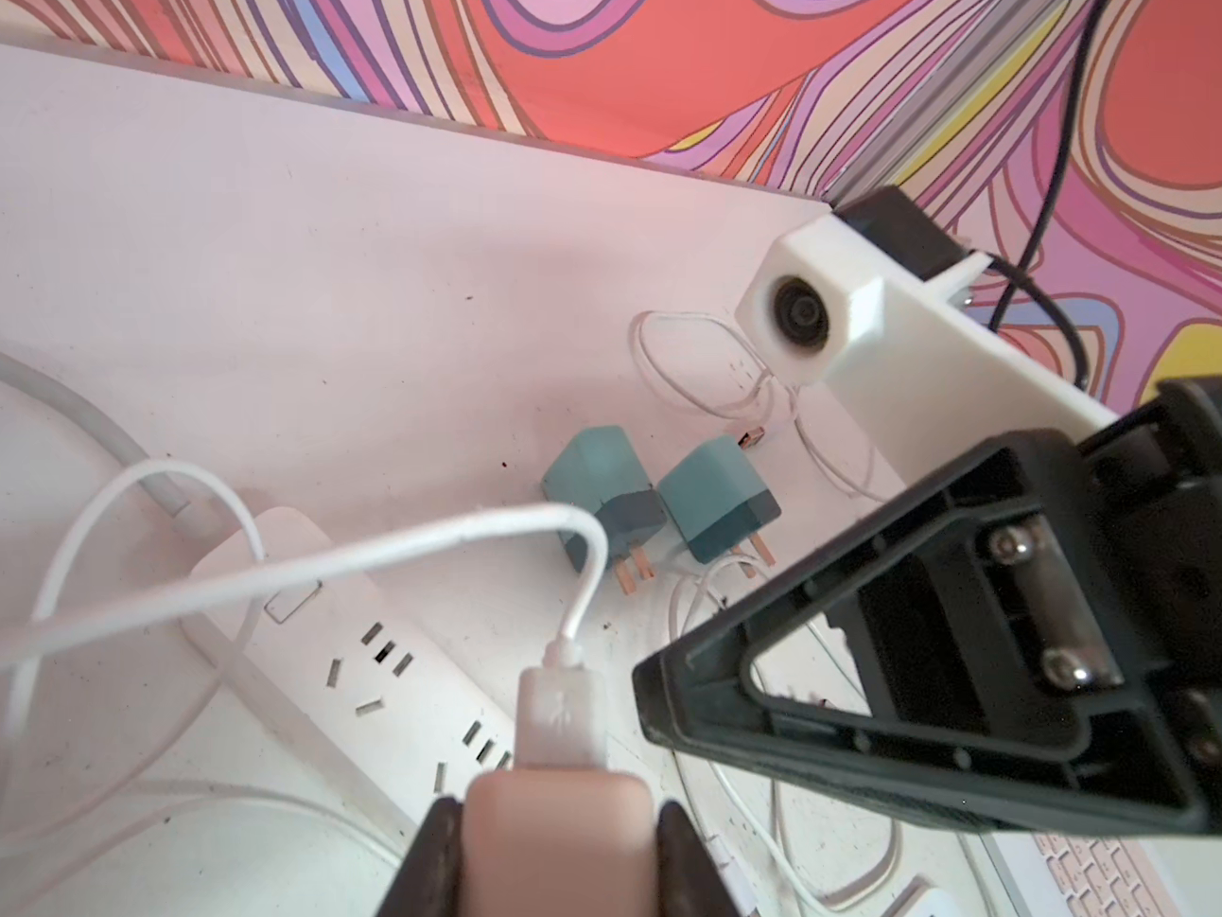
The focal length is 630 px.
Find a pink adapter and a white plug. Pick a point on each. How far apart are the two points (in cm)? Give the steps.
Pink adapter: at (553, 913), depth ≈ 7.8 cm
White plug: at (553, 716), depth ≈ 9.2 cm
Difference across the image ≈ 1.8 cm
Depth difference = 9.2 - 7.8 = 1.4 cm
Straight-line distance = √(difference across the image² + depth difference²) = √(1.8² + 1.4²) = 2.3 cm
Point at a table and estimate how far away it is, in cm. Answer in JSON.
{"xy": [127, 213], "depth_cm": 25.0}
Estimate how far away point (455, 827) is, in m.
0.088
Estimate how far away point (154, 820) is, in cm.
16.5
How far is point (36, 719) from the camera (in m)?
0.163
